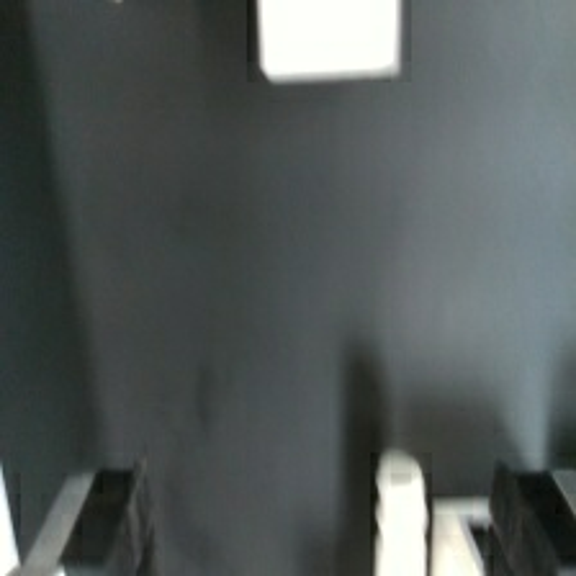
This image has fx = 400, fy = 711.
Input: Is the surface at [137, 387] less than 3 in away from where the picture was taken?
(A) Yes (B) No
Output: B
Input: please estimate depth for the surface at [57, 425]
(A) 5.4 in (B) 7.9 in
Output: A
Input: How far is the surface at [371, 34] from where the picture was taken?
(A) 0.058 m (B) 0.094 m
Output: B
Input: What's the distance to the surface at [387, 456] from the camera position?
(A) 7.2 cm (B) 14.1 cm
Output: B
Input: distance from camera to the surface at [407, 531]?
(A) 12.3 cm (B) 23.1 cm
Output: A
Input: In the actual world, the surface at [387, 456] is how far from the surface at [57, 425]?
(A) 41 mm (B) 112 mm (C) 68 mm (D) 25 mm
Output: B
